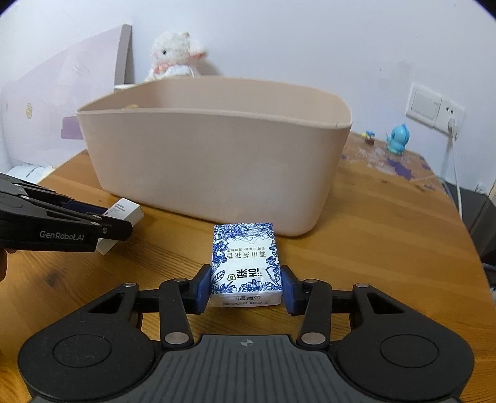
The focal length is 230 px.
Would placing the beige plastic bin located at x=214, y=148 require more free space than placing the small box located at x=245, y=260?
Yes.
When resizing the outline of the beige plastic bin located at x=214, y=148 to match the small box located at x=245, y=260, would a scale factor below 1 be an error?
No.
